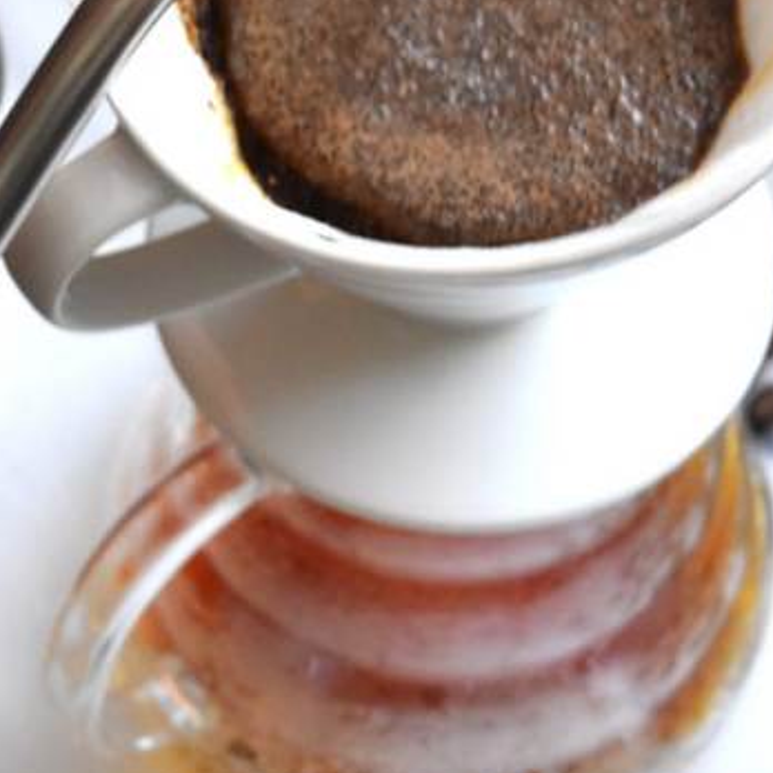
<question>I need the actual distance from the white ceramic pour-over dripper located at (469, 307) to the wet coffee grounds located at (474, 34), not the on-screen one.</question>
<answer>0.039 metres</answer>
